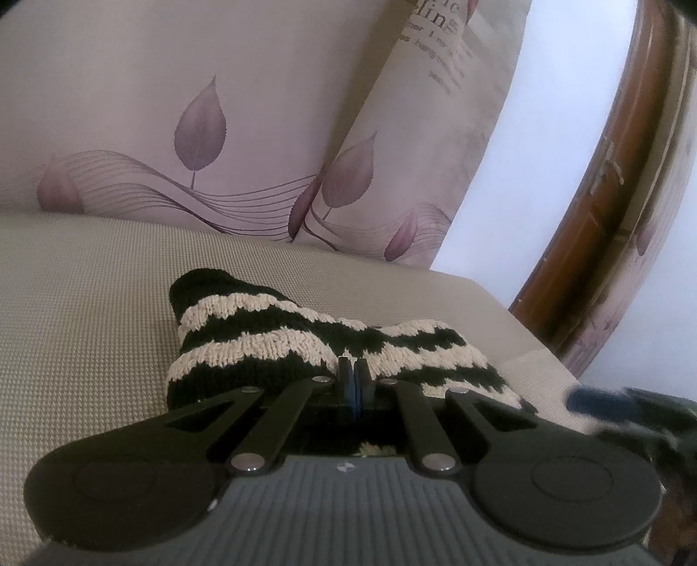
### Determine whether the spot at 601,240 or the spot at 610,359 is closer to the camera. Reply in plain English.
Between the spot at 601,240 and the spot at 610,359, the one more in the foreground is the spot at 601,240.

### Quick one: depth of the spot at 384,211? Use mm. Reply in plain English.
The camera's distance to the spot at 384,211 comes out to 393 millimetres.

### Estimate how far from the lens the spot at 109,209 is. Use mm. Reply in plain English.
By my estimate, the spot at 109,209 is 256 millimetres from the camera.

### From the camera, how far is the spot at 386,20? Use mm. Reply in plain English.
Relative to the camera, the spot at 386,20 sits at a depth of 246 millimetres.

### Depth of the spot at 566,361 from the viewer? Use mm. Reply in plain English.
The spot at 566,361 appears at a camera distance of 1081 millimetres.

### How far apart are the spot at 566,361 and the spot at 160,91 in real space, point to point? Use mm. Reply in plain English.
The spot at 160,91 lies at a distance from the spot at 566,361 of about 1469 millimetres.

